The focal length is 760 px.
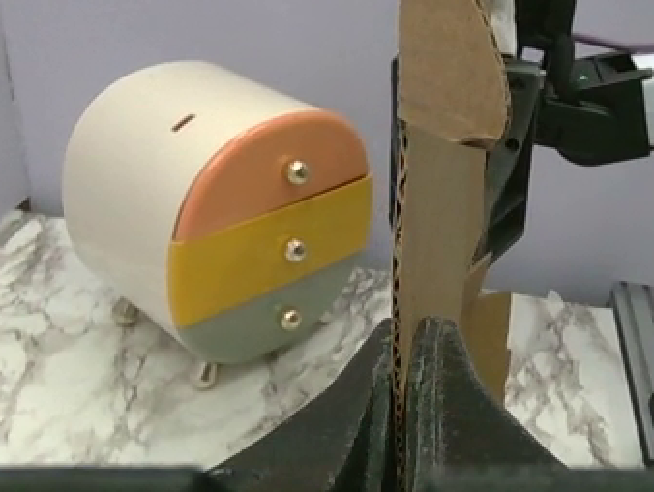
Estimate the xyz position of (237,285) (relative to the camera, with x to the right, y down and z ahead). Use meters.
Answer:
(-0.074, 0.033, 0.663)

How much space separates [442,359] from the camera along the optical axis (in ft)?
0.379

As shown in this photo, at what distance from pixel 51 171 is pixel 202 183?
1.530ft

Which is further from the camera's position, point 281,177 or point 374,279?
point 374,279

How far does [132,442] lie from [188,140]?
25.7 centimetres

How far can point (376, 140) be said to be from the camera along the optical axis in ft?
2.897

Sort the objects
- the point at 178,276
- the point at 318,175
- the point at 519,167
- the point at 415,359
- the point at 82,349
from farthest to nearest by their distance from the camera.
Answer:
the point at 82,349, the point at 318,175, the point at 178,276, the point at 519,167, the point at 415,359

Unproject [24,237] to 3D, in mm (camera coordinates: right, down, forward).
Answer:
(-340, -10, 927)

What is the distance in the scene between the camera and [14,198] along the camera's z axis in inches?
38.83

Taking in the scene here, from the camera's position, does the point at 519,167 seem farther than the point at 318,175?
No

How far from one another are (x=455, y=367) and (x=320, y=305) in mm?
651

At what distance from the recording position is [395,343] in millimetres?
125

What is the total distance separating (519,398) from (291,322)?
0.776 ft

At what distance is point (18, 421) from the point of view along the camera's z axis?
684 millimetres

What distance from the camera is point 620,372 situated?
776 millimetres

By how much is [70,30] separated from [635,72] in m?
0.659

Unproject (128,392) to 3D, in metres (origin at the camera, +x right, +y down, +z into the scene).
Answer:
(-0.175, 0.131, 0.719)

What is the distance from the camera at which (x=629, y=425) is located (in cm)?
70.9

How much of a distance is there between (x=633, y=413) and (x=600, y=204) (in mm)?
259

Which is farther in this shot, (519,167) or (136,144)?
(136,144)

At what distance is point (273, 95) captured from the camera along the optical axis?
67.9 cm

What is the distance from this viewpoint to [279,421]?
0.697m

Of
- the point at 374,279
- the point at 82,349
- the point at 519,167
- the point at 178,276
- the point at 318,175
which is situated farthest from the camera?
the point at 374,279
